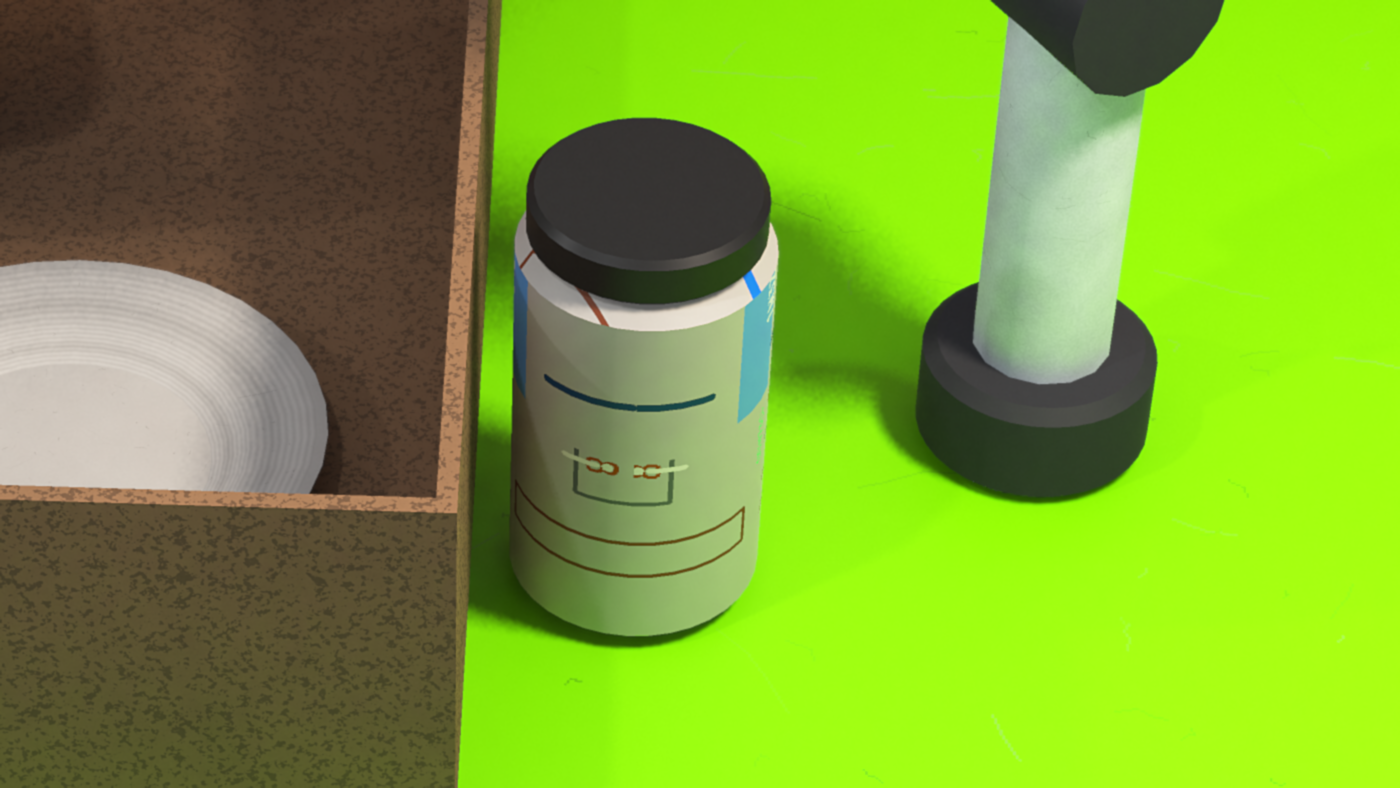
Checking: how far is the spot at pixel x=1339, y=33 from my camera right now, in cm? 143
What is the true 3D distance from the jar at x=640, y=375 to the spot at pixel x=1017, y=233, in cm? 14
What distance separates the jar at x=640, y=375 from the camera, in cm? 113
